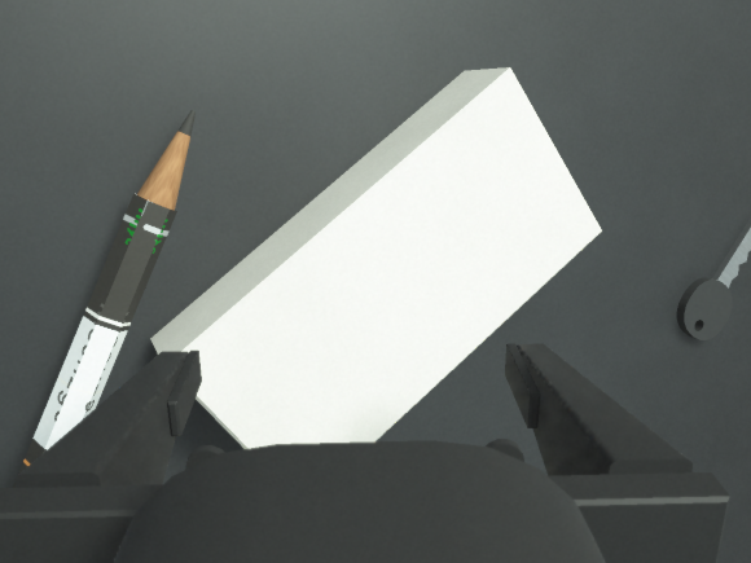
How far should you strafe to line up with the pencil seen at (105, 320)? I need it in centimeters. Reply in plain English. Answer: Compared with the fingertips, the pencil seen at (105, 320) sits off to the side by 5.6 centimeters left.
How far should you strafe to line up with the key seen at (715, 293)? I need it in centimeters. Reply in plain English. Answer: Compared with the fingertips, the key seen at (715, 293) sits off to the side by 12.1 centimeters right.
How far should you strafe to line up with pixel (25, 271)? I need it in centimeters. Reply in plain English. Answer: Compared with the fingertips, pixel (25, 271) sits off to the side by 7.5 centimeters left.
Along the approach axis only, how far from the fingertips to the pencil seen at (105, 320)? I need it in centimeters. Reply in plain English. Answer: The approach depth from the fingertips to the pencil seen at (105, 320) is about 2.6 centimeters.
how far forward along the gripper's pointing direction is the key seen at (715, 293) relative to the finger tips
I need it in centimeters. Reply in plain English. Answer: Depth-wise, along the approach, the key seen at (715, 293) lies in front of the fingers by 10.0 centimeters.
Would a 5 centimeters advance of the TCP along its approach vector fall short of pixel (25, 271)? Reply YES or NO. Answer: NO
